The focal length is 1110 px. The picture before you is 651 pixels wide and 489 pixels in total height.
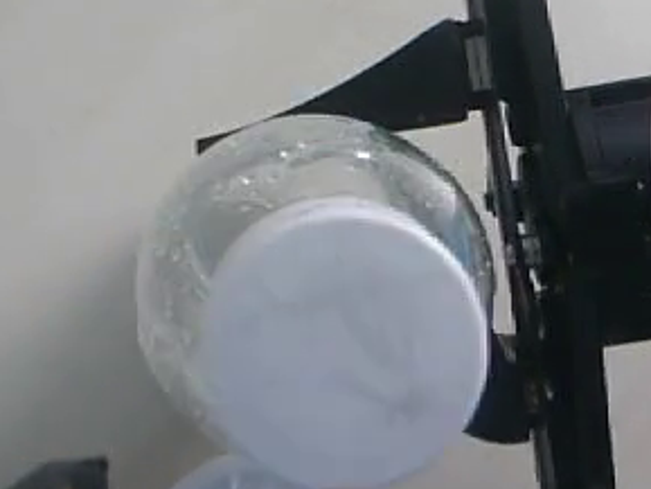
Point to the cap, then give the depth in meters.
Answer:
[345,343], 0.152 meters

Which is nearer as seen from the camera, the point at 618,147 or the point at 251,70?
the point at 618,147

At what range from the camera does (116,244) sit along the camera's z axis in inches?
14.80

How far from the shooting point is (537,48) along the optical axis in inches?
10.88

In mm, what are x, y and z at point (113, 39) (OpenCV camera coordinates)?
(-74, -72, 398)

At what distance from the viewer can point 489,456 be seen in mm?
384

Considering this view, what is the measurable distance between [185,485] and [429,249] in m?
0.228

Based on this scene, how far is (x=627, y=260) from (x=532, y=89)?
5.0cm

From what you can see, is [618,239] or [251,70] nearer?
[618,239]

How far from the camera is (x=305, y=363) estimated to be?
152 mm

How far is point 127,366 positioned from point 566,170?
0.169 metres

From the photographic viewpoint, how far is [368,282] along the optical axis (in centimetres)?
15.1

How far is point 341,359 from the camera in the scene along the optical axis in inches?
5.98

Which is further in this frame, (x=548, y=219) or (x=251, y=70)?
(x=251, y=70)

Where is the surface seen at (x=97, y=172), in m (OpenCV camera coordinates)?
(-0.077, -0.024, 0.382)

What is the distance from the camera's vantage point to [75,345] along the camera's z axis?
36.3 cm

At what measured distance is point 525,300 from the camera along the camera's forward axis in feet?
0.939

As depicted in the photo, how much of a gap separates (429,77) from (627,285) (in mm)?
73
